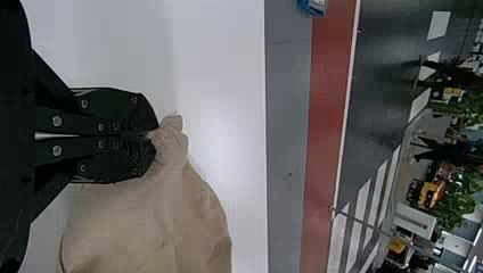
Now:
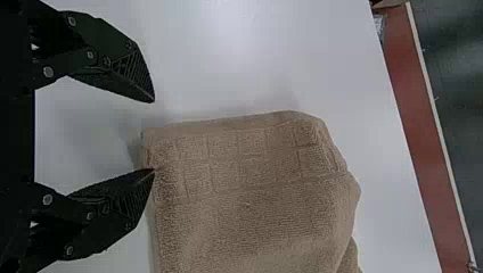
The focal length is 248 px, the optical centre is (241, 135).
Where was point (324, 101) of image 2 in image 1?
[202, 55]
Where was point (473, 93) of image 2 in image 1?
[383, 81]
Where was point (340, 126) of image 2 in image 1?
[211, 75]
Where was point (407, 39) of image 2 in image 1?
[348, 16]
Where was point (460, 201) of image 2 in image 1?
[342, 162]
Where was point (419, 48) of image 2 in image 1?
[356, 28]
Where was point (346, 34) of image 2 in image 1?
[235, 9]
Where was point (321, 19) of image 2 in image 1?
out of view
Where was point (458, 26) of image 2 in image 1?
[394, 19]
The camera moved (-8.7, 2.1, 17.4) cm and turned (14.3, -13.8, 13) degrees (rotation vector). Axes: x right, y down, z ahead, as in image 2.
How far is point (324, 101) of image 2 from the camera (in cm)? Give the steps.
Match in image 1: (202, 55)
Lens distortion: small
Without the rotation = (202, 55) rotated by (-14.3, 13.8, -13) degrees = (253, 123)
Shift in x = 253 − 324 = -71 px
Pixels from centre = 253 − 241 = 12 px
Depth = (focal length × move right − pixels from centre × move ahead) / shift = (248 × (-8.7) − 12 × 17.4) / (-71) = (-2157.6 − 208.8) / (-71) = -2366.4 / (-71) = 33.3 cm
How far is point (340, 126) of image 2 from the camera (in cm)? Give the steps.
Match in image 1: (211, 75)
Lens distortion: small
Without the rotation = (211, 75) rotated by (-14.3, 13.8, -13) degrees = (265, 139)
Shift in x = 265 − 340 = -75 px
Pixels from centre = 265 − 241 = 24 px
Depth = (focal length × move right − pixels from centre × move ahead) / shift = (248 × (-8.7) − 24 × 17.4) / (-75) = (-2157.6 − 417.6) / (-75) = -2575.2 / (-75) = 34.3 cm
